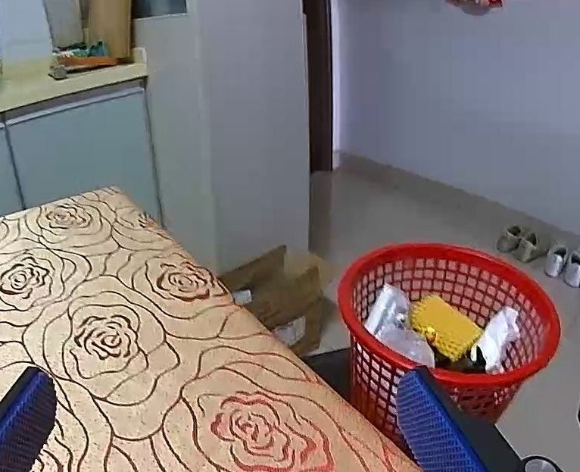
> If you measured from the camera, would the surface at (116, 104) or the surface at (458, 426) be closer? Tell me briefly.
The surface at (458, 426).
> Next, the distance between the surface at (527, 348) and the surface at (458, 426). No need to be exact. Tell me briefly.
I get 36 cm.
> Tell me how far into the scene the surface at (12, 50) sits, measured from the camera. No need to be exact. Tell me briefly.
Estimated at 129 cm.
